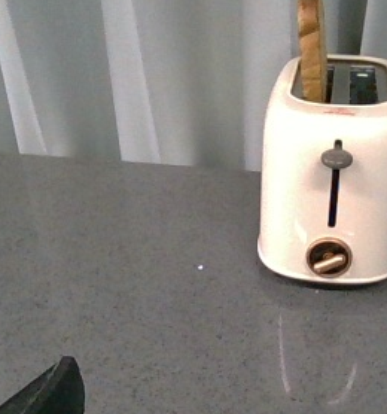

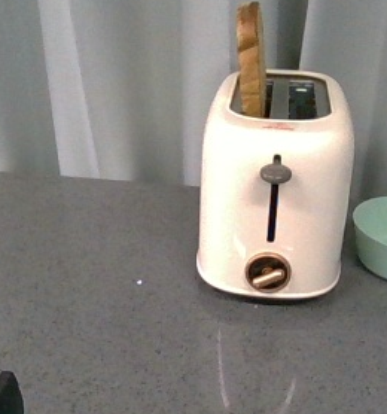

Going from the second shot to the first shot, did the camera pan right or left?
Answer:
left
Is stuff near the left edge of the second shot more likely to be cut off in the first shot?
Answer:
no
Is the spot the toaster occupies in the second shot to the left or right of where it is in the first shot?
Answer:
left
